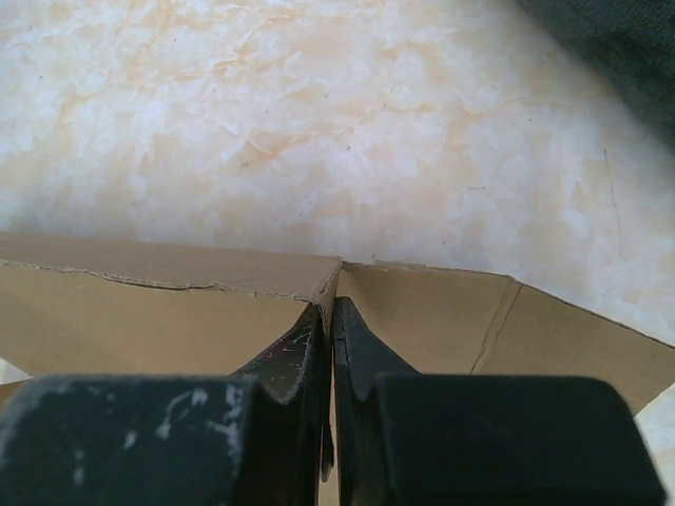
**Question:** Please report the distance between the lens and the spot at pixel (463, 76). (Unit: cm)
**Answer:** 33.0 cm

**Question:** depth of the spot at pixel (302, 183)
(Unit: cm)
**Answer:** 33.2 cm

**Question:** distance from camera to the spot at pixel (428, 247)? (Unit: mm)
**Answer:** 308 mm

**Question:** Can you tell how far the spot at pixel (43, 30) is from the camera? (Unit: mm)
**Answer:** 400 mm

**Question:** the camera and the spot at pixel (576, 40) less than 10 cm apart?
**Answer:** no

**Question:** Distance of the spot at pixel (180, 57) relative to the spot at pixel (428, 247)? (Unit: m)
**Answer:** 0.280 m

